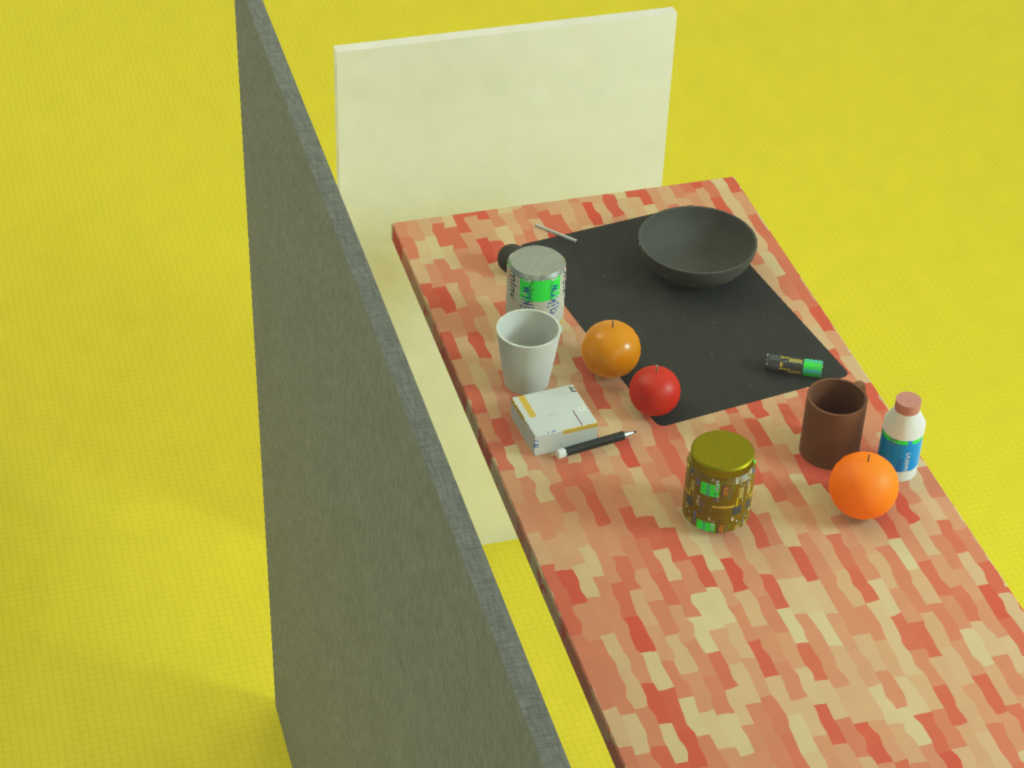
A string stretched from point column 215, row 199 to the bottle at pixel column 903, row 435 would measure 2.44 m.
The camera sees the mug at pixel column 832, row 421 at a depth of 2.46 m.
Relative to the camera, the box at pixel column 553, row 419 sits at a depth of 2.52 m.
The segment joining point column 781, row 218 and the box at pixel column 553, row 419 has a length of 2.17 m.
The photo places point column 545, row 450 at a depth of 2.51 m.
